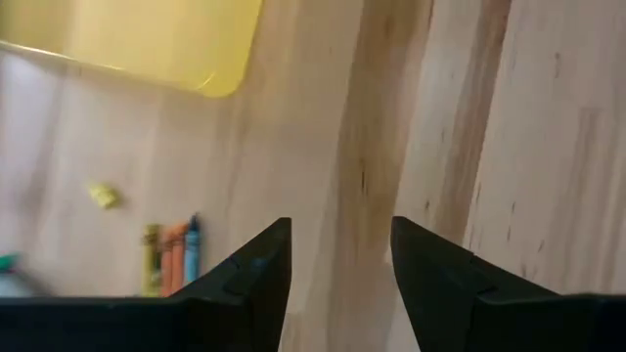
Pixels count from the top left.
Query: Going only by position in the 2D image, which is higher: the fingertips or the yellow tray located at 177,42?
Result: the yellow tray located at 177,42
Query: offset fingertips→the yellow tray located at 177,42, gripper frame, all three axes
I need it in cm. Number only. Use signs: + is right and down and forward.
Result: (-11.0, -7.0, +15.0)
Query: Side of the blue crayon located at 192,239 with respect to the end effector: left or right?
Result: left
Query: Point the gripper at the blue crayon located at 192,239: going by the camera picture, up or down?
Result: down
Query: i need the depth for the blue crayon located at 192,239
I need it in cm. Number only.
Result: 22.3
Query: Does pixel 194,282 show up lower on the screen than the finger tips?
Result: yes
